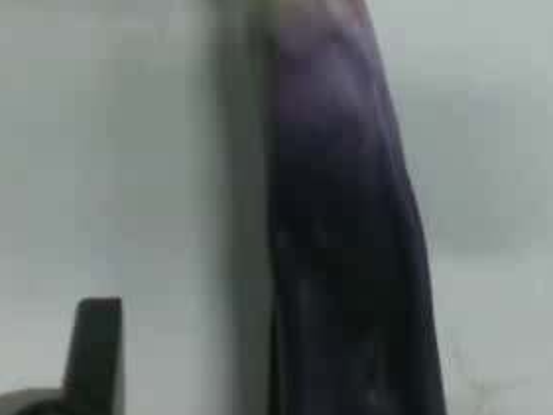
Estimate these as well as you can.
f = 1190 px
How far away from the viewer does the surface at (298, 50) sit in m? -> About 0.223 m.
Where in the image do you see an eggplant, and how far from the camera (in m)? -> (341, 240), 0.221 m
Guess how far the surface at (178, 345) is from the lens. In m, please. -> About 0.254 m.
